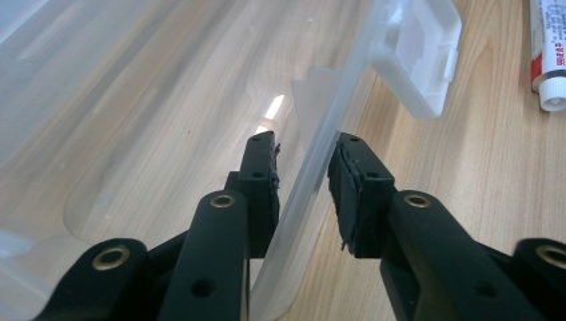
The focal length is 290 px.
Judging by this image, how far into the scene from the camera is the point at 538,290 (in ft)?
0.183

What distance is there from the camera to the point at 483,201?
0.165m

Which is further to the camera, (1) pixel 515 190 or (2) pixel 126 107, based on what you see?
(2) pixel 126 107

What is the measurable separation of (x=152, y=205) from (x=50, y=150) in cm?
10.9

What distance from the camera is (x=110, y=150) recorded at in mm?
219

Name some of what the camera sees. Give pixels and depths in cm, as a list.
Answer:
- tube (550,51): 18.4 cm
- latch (421,56): 12.6 cm

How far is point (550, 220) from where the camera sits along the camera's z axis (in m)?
0.156

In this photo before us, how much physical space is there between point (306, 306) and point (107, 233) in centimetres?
13.6

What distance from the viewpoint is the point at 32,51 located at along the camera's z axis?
28.6 cm

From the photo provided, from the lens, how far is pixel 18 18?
12.26 inches

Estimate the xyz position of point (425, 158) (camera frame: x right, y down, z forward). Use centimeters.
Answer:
(8.9, -0.1, 18.2)

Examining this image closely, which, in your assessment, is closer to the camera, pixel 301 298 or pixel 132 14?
pixel 301 298

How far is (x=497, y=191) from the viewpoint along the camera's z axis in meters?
0.166

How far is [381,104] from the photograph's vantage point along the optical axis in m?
0.204

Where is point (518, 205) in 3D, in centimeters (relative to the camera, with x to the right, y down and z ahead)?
(13.2, 2.5, 16.1)

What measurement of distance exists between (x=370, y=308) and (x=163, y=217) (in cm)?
13.5

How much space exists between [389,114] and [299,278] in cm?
12.3

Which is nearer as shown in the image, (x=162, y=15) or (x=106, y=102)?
(x=106, y=102)
